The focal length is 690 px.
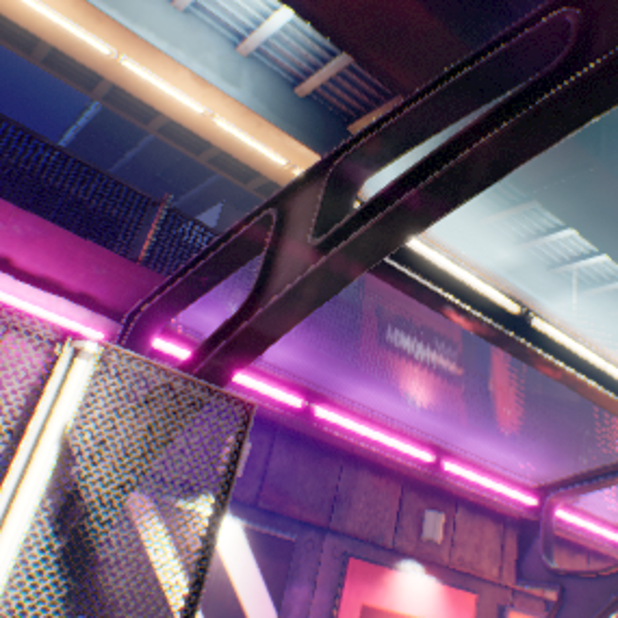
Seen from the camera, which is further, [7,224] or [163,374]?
[7,224]

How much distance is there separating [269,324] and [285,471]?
4.80 m

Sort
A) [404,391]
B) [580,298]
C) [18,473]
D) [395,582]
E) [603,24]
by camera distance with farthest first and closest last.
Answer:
[580,298] > [404,391] > [395,582] > [18,473] > [603,24]

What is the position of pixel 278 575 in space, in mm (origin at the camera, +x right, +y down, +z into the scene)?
(-327, 3306, 9223)

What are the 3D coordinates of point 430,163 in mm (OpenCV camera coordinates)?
(780, -933, 4279)

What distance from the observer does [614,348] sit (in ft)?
77.8

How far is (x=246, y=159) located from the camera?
18.4 m

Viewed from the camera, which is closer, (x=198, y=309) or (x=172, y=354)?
(x=172, y=354)

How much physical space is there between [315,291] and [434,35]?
968 centimetres

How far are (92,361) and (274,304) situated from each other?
1.37 meters

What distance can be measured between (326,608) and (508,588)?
3.77m

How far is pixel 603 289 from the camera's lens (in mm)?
22435

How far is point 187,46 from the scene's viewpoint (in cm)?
1573

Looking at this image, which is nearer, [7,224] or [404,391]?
[7,224]

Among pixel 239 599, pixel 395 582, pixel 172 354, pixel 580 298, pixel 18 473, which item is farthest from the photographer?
pixel 580 298

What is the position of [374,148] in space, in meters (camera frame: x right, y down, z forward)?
(0.50, -1.22, 5.09)

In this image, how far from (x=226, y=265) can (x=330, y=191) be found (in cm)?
175

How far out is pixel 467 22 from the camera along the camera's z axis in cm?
1308

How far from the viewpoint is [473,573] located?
447 inches

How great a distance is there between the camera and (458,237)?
786 inches

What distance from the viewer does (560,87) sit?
11.4 feet

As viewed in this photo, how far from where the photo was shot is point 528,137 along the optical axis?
3.74 meters

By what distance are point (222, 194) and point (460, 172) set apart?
4795 centimetres
